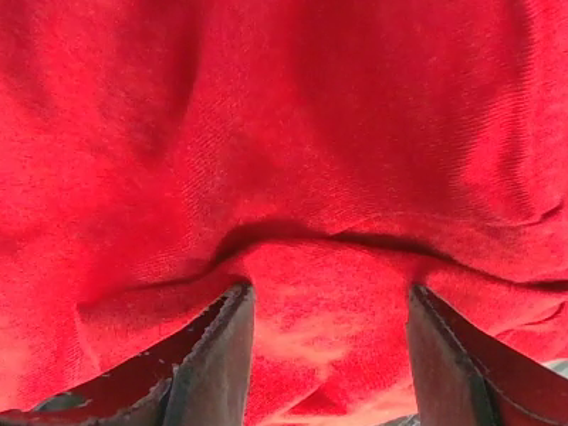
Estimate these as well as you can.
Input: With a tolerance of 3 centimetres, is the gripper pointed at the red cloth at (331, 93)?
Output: nope
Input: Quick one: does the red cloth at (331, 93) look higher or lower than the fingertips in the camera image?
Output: higher
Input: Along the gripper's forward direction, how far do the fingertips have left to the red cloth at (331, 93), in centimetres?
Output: 1.8
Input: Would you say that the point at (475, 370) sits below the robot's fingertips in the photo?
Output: yep
